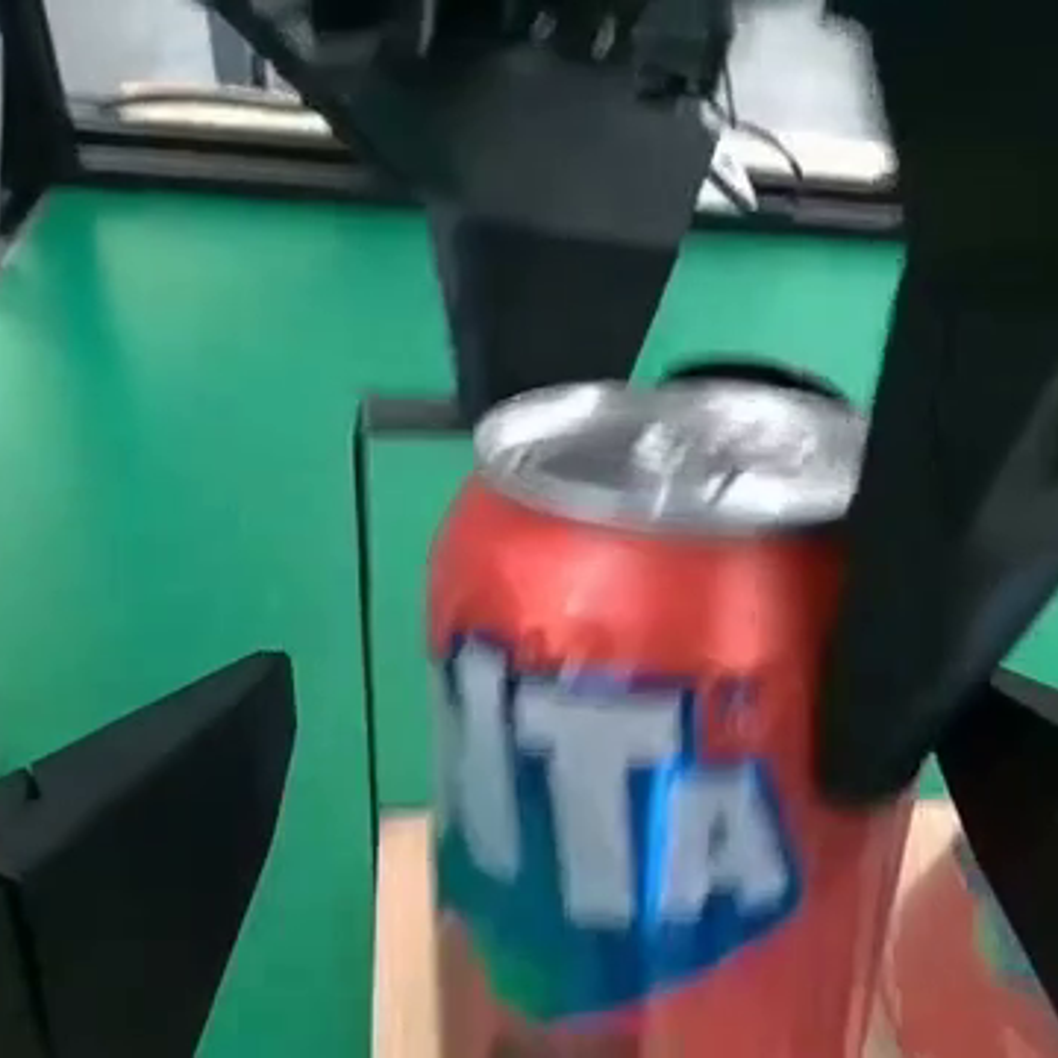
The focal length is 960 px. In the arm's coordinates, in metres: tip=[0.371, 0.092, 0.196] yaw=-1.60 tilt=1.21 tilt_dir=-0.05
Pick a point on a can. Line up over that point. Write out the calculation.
Can: at (668, 891)
Going straight down, the gripper lands at: (626, 695)
Gap right in the image ≈ 0.005 m
Gap up in the image ≈ -0.019 m
Image right, in the arm's axes = (cos(yaw), sin(yaw)) = (cos(-1.60), sin(-1.60)) = (-0.029, -1.000)
Image up, in the arm's axes = (-sin(yaw), cos(yaw)) = (1.000, -0.029)
Move = gap right × image right + gap up × image up = 0.005 × (-0.029, -1.000) + (-0.019) × (1.000, -0.029) = (-0.019, -0.004) m
Target = tip + move = (0.371, 0.092) + (-0.019, -0.004) = (0.352, 0.088) m
Distance to move = √((-0.019)² + (-0.004)²) = 0.019 m
Lined up to begin with (within 0.02 m)? 0.019 < 0.02, so yes
